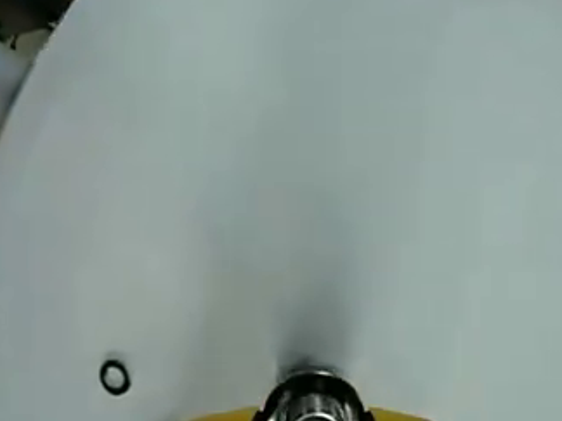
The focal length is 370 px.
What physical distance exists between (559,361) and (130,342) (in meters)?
0.231

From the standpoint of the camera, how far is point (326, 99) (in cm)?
19.1

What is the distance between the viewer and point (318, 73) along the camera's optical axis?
196 mm

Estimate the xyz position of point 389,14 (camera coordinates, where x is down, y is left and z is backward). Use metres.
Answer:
(-0.129, -0.067, -0.207)

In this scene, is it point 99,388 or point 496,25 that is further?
point 496,25

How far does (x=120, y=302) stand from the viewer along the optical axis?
169 millimetres

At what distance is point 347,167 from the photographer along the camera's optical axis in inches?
7.12

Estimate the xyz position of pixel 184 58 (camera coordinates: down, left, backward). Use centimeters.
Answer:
(-9.3, 5.8, -20.4)

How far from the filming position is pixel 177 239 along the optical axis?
0.175 metres

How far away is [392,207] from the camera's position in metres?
0.175

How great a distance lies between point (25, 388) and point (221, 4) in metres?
0.267

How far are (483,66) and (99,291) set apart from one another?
0.848 feet

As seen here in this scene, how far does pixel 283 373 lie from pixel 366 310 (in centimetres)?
4.8

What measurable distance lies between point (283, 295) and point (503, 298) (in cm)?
11.3

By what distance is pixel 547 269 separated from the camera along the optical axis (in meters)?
0.162

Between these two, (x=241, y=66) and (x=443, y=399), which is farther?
(x=241, y=66)

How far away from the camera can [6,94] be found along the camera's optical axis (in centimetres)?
20.8

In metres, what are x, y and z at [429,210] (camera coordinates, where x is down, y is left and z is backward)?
(-0.001, -0.074, -0.173)

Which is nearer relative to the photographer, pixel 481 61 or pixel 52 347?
pixel 52 347

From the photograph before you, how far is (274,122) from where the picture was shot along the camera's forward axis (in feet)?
0.620

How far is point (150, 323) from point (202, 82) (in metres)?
0.133
